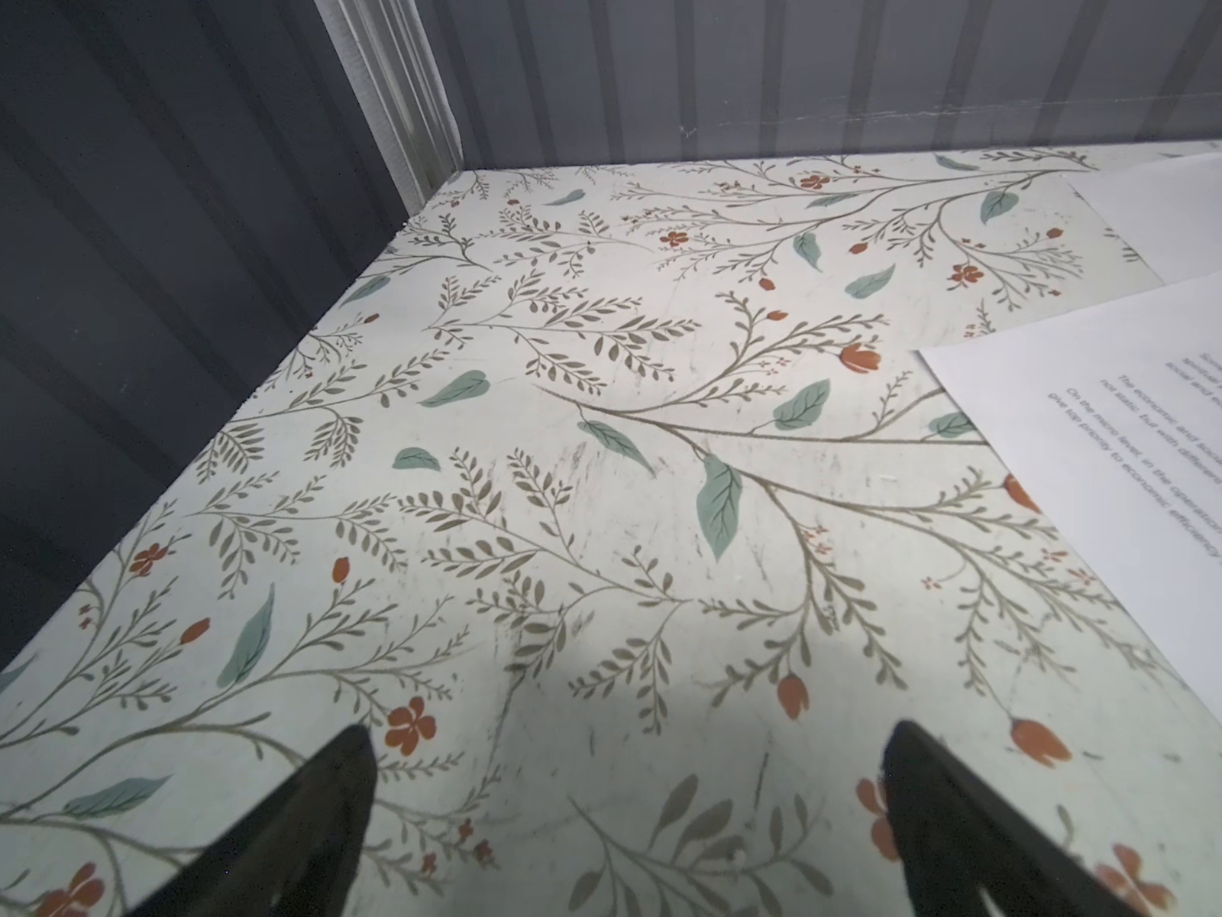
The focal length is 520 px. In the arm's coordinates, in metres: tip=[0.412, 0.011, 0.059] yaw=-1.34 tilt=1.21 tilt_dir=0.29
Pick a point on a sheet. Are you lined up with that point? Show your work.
Sheet: at (604, 520)
Going straight down, the gripper lands at: (650, 809)
Gap right in the image: about -0.013 m
Gap up in the image: about 0.081 m
Image right, in the arm's axes = (cos(yaw), sin(yaw)) = (cos(-1.34), sin(-1.34)) = (0.229, -0.973)
Image up, in the arm's axes = (-sin(yaw), cos(yaw)) = (0.973, 0.229)
Move = gap right * image right + gap up * image up = -0.013 * (0.229, -0.973) + 0.081 * (0.973, 0.229) = (0.076, 0.031) m
Goal = tip + move = (0.412, 0.011) + (0.076, 0.031) = (0.488, 0.042) m
Length of the move = sqrt(0.076^2 + 0.031^2) = 0.082 m
Lined up (within 0.02 m)? 0.082 >= 0.02, so no
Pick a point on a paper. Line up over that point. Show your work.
Paper: at (1210, 212)
Going straight down, the gripper lands at: (650, 809)
Gap right in the image: about 0.266 m
Gap up in the image: about 0.208 m
Image right, in the arm's axes = (cos(yaw), sin(yaw)) = (cos(-1.34), sin(-1.34)) = (0.229, -0.973)
Image up, in the arm's axes = (-sin(yaw), cos(yaw)) = (0.973, 0.229)
Move = gap right * image right + gap up * image up = 0.266 * (0.229, -0.973) + 0.208 * (0.973, 0.229) = (0.263, -0.211) m
Goal = tip + move = (0.412, 0.011) + (0.263, -0.211) = (0.675, -0.200) m
Length of the move = sqrt(0.263^2 + (-0.211)^2) = 0.337 m
Lined up before moving (within 0.02 m)? 0.337 >= 0.02, so no
